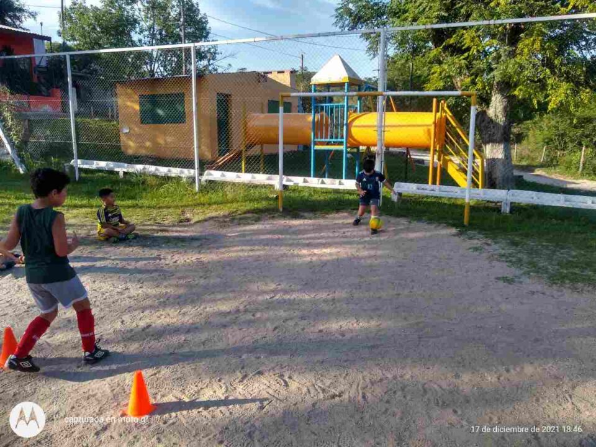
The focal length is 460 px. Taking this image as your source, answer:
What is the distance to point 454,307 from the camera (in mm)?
4285

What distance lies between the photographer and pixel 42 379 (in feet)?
10.6

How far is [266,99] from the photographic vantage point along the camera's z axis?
19.7 metres

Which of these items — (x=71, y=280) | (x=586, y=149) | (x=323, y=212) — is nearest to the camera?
(x=71, y=280)

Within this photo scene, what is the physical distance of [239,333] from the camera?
3.83 m

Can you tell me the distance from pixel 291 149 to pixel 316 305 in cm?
1832

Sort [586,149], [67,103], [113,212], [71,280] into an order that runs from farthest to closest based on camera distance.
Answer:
[586,149] → [67,103] → [113,212] → [71,280]

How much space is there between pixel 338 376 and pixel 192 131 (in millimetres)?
14262

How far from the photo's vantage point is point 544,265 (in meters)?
5.41

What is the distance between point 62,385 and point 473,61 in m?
8.85

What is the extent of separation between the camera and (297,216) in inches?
323

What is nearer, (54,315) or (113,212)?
(54,315)

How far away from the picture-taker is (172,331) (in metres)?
3.90

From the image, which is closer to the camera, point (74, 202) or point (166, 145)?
point (74, 202)

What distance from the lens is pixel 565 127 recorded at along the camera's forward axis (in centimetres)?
2423

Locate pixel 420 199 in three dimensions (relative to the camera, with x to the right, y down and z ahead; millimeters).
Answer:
(2434, -474, 9172)

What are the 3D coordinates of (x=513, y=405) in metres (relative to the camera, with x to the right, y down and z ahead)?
(1.31, 1.11, 2.82)

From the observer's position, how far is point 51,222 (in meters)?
3.11

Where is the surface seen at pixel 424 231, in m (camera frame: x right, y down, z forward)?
(1.93, 0.13, 7.07)

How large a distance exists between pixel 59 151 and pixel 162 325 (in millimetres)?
12180

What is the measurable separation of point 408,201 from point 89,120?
11.5 m

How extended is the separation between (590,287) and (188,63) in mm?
22084

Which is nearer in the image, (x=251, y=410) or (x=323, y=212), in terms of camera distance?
(x=251, y=410)
